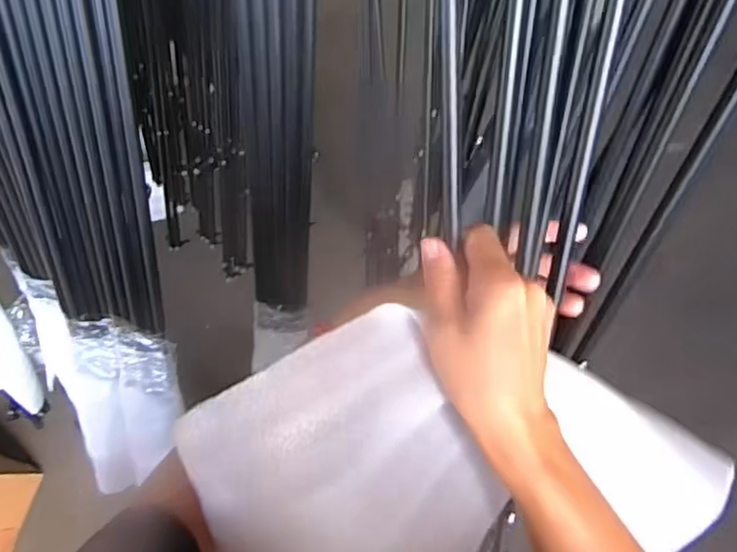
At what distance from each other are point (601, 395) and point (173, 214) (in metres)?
0.780

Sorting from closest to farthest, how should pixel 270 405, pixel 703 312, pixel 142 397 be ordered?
1. pixel 270 405
2. pixel 142 397
3. pixel 703 312

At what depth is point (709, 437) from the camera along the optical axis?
147.6 cm

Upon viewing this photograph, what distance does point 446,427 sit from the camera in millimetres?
377

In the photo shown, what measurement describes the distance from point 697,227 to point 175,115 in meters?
1.220

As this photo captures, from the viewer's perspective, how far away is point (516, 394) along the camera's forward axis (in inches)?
13.54

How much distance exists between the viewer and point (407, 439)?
0.348 m

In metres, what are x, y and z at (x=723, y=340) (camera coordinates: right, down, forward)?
(0.763, 0.140, 1.548)

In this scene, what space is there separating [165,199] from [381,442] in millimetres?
793

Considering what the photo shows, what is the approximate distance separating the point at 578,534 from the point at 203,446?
19.8 centimetres

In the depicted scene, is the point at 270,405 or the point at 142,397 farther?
the point at 142,397

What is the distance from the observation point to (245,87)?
2.795ft

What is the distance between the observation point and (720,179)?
156.1cm

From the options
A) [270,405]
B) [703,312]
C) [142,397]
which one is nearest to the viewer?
[270,405]

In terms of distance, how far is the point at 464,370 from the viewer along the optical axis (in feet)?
1.127

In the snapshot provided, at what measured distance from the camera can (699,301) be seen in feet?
5.140

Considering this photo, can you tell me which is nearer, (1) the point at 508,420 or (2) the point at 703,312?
(1) the point at 508,420

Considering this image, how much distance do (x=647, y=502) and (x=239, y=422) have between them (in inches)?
9.44

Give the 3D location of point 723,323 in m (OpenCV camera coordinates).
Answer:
(0.766, 0.102, 1.553)

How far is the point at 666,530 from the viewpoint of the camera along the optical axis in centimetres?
38.8

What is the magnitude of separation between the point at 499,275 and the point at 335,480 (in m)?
0.134

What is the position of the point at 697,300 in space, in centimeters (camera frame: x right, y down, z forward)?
(72.0, 5.1, 156.6)
